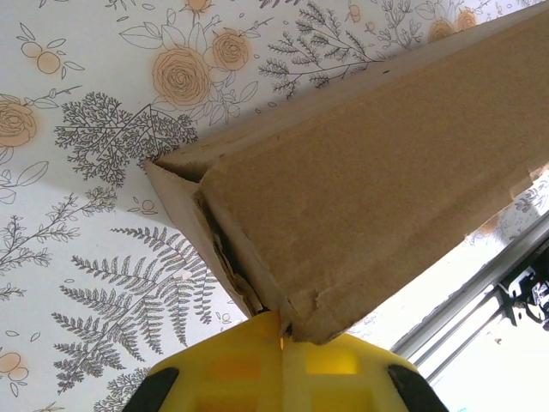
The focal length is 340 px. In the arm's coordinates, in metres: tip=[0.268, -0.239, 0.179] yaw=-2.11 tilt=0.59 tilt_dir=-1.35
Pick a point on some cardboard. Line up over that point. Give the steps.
Cardboard: pixel (315, 205)
Spot straight below the gripper: (183, 243)
Gap right in the image ~ 0.006 m
Gap up in the image ~ 0.035 m
Image right, in the arm's axes = (cos(yaw), sin(yaw)) = (cos(-2.11), sin(-2.11)) = (-0.513, -0.858)
Image up, in the arm's axes = (-sin(yaw), cos(yaw)) = (0.858, -0.513)
Move = gap right * image right + gap up * image up = 0.006 * (-0.513, -0.858) + 0.035 * (0.858, -0.513) = (0.027, -0.023) m
New position = tip + move = (0.268, -0.239) + (0.027, -0.023) = (0.295, -0.262) m
Length of the move = sqrt(0.027**2 + (-0.023)**2) = 0.035 m
Lined up to begin with (within 0.02 m)? 0.035 >= 0.02, so no
